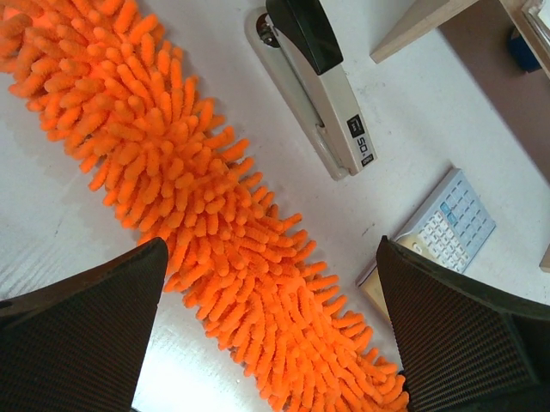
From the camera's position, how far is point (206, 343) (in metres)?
0.248

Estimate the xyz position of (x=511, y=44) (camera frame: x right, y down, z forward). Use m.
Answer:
(0.275, -0.188, 0.388)

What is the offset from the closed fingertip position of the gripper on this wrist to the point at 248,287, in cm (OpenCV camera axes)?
(-1.6, 3.6, 7.5)

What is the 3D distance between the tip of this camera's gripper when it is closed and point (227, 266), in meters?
0.071

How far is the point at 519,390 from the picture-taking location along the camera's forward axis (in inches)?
2.50

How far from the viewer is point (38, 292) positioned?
89mm

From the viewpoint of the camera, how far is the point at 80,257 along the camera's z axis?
21.8 cm

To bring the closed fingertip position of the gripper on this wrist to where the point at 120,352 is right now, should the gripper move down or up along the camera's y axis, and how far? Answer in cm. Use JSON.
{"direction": "down", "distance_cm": 2.9}

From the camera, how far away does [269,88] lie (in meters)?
0.273

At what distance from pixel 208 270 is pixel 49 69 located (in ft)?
0.484

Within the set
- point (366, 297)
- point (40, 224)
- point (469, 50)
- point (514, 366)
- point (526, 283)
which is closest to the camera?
point (514, 366)

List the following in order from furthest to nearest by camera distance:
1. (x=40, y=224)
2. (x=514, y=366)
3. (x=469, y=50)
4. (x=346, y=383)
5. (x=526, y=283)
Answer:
(x=526, y=283)
(x=469, y=50)
(x=346, y=383)
(x=40, y=224)
(x=514, y=366)

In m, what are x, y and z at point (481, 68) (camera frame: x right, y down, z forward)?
(0.229, -0.153, 0.371)

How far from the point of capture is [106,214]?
22.5cm

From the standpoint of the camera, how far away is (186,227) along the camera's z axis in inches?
8.17

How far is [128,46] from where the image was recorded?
0.193m

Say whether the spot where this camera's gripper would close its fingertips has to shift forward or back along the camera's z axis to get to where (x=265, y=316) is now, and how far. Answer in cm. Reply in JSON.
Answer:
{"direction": "forward", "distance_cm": 8.0}

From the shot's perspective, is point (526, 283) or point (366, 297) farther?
point (526, 283)

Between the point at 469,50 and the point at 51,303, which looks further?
the point at 469,50

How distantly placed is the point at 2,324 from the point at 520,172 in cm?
47.4

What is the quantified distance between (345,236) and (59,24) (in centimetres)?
24.7

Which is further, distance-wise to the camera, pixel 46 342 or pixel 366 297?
pixel 366 297

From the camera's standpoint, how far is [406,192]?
1.062 ft

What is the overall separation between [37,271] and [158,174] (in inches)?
3.90

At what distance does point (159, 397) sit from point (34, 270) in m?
0.120

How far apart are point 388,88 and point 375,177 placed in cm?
8.7

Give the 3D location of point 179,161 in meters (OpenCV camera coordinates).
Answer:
(-0.059, -0.027, 0.206)
